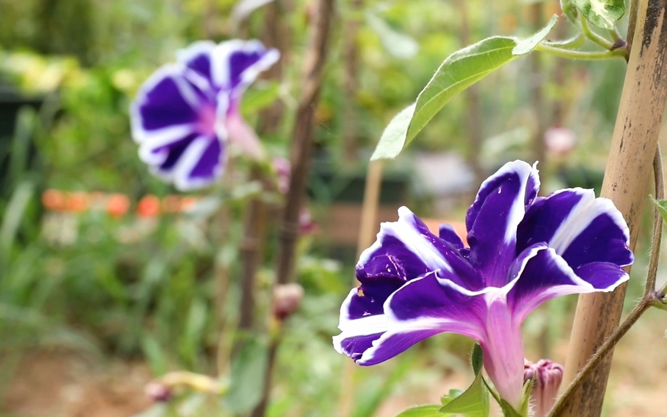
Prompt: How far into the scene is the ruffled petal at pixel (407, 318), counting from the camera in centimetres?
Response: ~23.9 centimeters

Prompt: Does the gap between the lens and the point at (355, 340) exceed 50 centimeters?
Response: no

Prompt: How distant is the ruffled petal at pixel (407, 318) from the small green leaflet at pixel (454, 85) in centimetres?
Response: ~6.6 centimeters

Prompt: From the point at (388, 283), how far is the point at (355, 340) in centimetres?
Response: ~1.6 centimeters

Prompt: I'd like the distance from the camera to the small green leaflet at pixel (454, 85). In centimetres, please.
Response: ~26.5 centimeters

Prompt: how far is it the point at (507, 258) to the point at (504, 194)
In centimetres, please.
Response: ~1.6 centimeters

